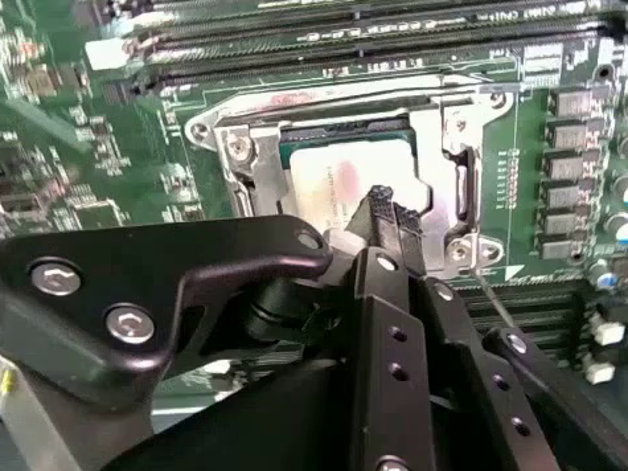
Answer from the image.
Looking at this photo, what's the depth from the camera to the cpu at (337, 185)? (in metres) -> around 0.174 m
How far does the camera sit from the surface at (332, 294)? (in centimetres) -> around 11.1 cm
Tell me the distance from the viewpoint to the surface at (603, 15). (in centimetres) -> around 14.7 cm
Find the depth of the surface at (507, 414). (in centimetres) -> around 8.1 cm
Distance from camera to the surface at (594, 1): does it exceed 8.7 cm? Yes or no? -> yes
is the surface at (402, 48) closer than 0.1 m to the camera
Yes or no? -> no
